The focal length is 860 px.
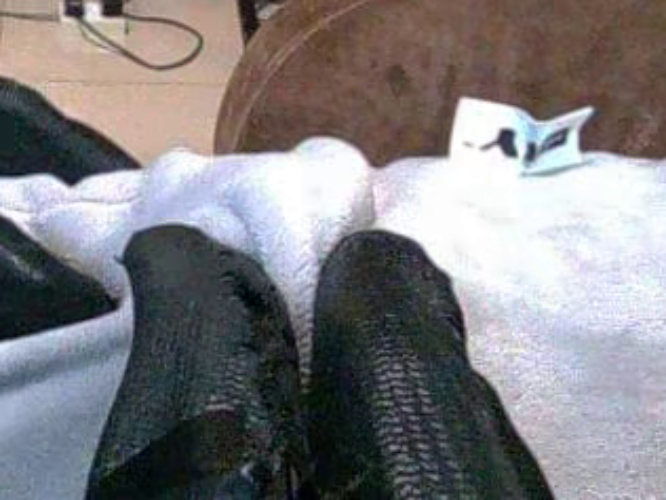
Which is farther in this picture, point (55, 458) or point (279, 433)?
point (55, 458)

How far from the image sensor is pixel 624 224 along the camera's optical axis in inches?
4.62

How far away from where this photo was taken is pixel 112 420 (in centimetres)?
6.8

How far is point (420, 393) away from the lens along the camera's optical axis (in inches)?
2.66

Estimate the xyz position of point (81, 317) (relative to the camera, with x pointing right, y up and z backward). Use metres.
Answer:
(-0.034, -0.009, -0.112)

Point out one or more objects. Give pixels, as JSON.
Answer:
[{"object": "small tag", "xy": [519, 131]}]

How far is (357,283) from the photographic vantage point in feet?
0.269

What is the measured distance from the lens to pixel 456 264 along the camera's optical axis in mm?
113

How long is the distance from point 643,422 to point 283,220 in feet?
0.172

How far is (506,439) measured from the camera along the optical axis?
0.069m

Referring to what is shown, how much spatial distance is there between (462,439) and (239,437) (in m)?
0.016

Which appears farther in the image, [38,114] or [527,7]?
[527,7]

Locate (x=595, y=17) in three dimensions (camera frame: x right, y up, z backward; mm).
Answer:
(179, 161, -602)

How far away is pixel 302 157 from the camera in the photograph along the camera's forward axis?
0.110m

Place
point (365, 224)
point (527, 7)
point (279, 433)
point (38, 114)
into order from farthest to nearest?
point (527, 7) → point (38, 114) → point (365, 224) → point (279, 433)

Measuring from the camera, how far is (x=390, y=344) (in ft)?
0.236

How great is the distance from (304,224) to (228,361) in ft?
0.105
